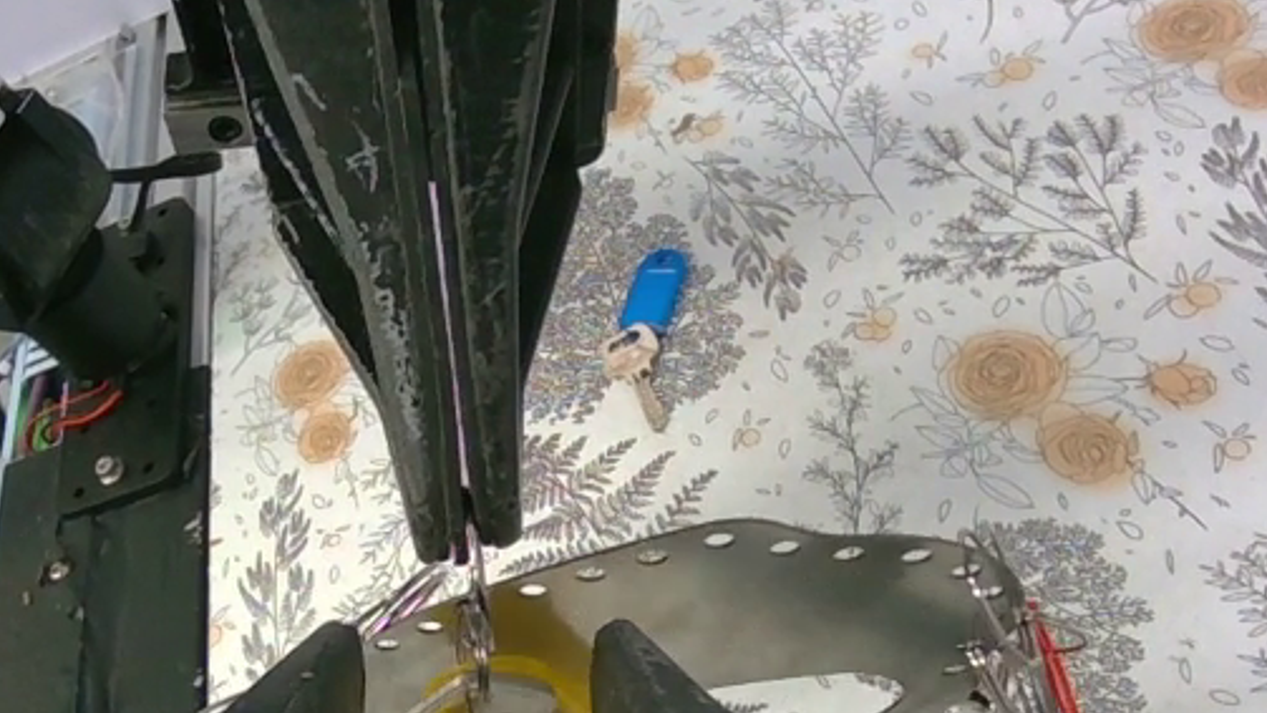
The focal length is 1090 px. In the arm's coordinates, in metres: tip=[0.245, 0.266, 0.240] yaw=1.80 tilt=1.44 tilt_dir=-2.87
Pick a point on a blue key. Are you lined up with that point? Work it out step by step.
Blue key: at (661, 280)
Spot straight below the gripper: (534, 707)
Offset right in the picture ~ -0.001 m
Offset up in the picture ~ 0.269 m
Picture right, in the arm's axes = (cos(yaw), sin(yaw)) = (cos(1.80), sin(1.80)) = (-0.227, 0.974)
Picture up, in the arm's axes = (-sin(yaw), cos(yaw)) = (-0.974, -0.227)
Move = offset right * picture right + offset up * picture up = -0.001 * (-0.227, 0.974) + 0.269 * (-0.974, -0.227) = (-0.262, -0.062) m
Goal = tip + move = (0.245, 0.266) + (-0.262, -0.062) = (-0.017, 0.204) m
Length of the move = sqrt((-0.262)**2 + (-0.062)**2) = 0.269 m
Lined up (within 0.02 m)? 0.269 >= 0.02, so no
